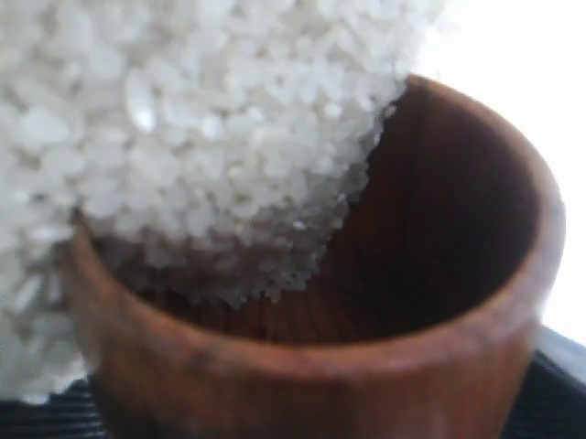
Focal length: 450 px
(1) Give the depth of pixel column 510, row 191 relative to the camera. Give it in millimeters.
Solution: 79
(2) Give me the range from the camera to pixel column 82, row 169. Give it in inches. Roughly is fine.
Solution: 3
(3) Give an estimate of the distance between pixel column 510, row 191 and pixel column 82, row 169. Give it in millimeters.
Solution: 69
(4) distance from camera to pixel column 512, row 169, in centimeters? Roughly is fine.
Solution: 8
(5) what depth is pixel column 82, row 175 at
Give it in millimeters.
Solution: 67
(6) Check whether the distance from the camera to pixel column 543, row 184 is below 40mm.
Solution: no
